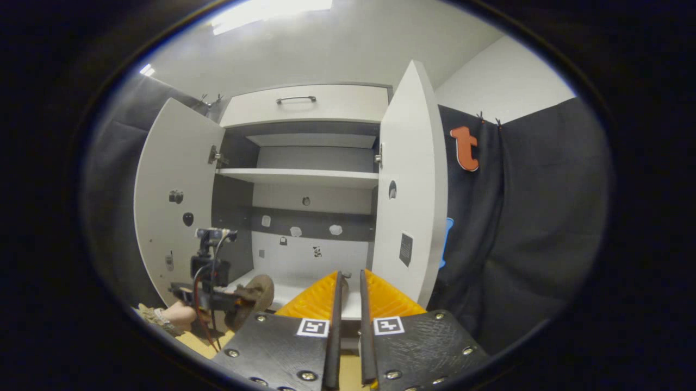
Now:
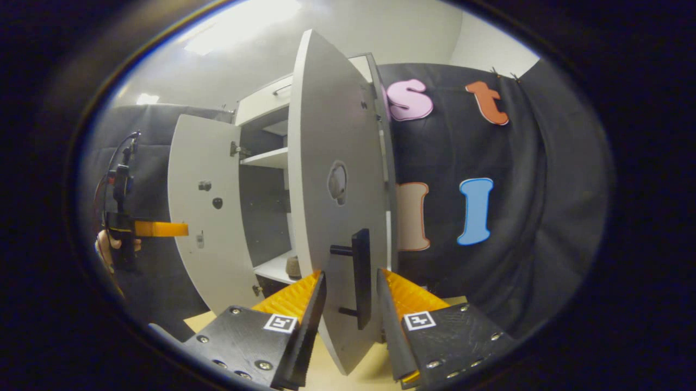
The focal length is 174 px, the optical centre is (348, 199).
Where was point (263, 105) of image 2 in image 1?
[263, 111]
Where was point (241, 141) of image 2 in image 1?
[222, 147]
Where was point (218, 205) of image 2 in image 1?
[189, 222]
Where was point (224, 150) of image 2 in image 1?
[203, 154]
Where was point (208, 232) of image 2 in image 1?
[177, 253]
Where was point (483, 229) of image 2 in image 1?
[441, 260]
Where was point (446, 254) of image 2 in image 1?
hidden
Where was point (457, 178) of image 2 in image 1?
hidden
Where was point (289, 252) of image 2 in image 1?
[252, 271]
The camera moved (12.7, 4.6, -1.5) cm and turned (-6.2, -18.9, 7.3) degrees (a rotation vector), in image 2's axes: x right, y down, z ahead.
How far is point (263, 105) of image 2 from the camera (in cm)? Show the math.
In image 1: (263, 111)
Lens distortion: too large to triangulate
Estimated depth ≈ 44.3 cm
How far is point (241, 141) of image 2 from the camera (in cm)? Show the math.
In image 1: (222, 147)
Lens distortion: too large to triangulate
Estimated depth ≈ 51.2 cm
